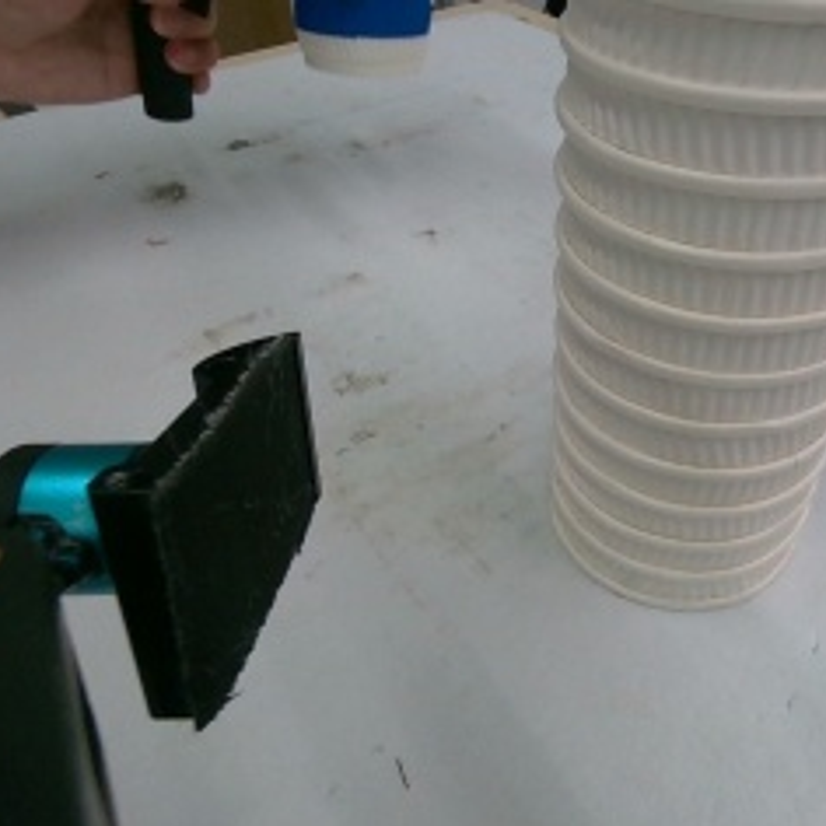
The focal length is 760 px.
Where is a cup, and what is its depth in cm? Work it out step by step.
Position in the image: (362, 36)
Edge pixels: (299, 38), (425, 38)
Apparent span = 425 - 299 = 126 px
Physical span ≈ 5.6 cm
Depth = focal length * physical span / apparent span = 760 * 5.6 / 126 = 33.8 cm
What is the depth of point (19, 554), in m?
0.065
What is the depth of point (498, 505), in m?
0.252
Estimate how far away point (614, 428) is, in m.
0.189
